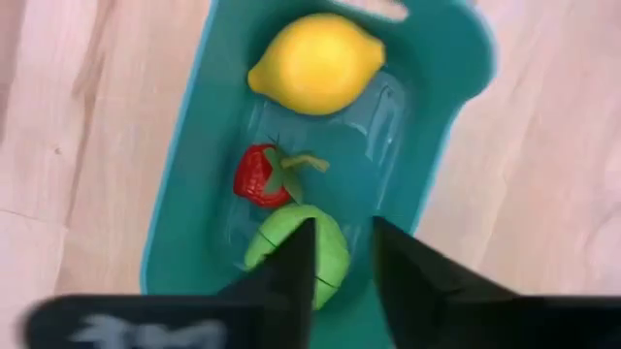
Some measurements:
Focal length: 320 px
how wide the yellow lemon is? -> Maybe 4.1 cm.
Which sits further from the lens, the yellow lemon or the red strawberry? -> I think the red strawberry.
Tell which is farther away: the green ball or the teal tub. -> It's the teal tub.
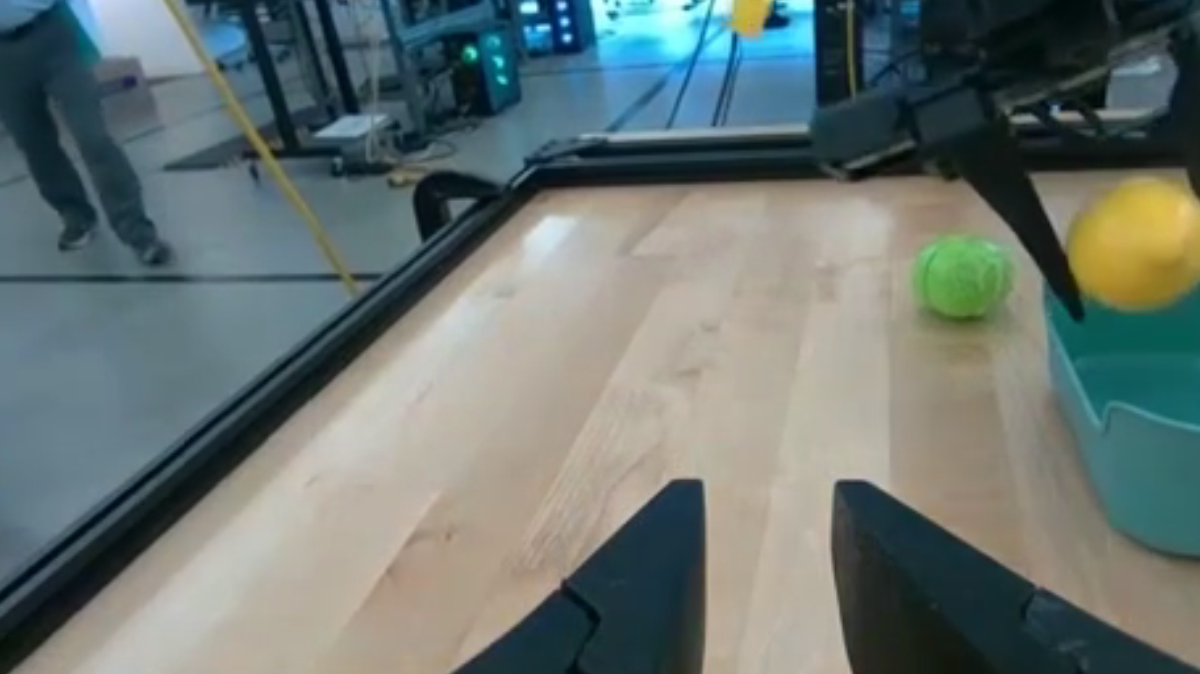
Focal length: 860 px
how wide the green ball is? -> Maybe 4.8 cm.
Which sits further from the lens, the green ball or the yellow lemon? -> I think the green ball.
